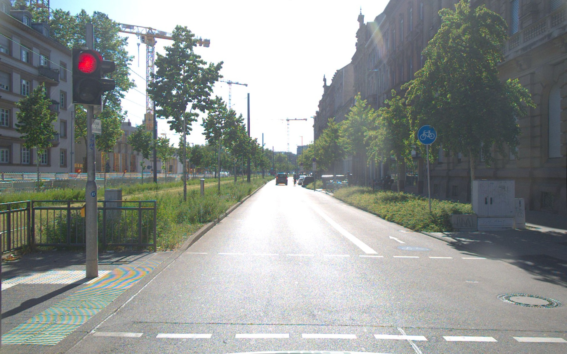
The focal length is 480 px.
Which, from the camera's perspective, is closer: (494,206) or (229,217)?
(494,206)

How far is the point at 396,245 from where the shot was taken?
36.5 ft

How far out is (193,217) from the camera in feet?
45.6

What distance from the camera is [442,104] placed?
15967 millimetres

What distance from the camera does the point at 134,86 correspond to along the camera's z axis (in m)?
68.0

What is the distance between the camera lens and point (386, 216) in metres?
18.6

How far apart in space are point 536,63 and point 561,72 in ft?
5.52

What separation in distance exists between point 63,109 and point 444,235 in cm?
5207

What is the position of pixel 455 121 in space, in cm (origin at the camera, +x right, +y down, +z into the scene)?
(513, -153, 1460)

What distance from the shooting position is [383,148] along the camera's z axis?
25995 millimetres

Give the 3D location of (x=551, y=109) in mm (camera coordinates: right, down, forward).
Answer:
(10690, -2525, 19363)

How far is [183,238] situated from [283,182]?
208 ft

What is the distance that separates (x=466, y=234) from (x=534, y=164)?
9102 mm

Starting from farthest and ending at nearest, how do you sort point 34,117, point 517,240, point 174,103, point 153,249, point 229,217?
point 34,117 > point 229,217 > point 174,103 > point 517,240 > point 153,249

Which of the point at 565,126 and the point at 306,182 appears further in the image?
the point at 306,182

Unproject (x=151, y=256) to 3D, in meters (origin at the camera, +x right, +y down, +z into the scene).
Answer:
(-2.52, 1.45, 8.79)

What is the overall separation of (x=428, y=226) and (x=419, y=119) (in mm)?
3453

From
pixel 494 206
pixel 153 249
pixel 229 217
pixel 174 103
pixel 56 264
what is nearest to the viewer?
pixel 56 264

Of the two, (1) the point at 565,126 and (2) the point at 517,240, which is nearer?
(2) the point at 517,240

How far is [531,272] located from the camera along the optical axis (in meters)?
8.07

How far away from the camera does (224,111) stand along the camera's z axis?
26.1 metres

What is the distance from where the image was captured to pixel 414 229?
1488 cm

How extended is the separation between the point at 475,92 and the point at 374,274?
9362 millimetres
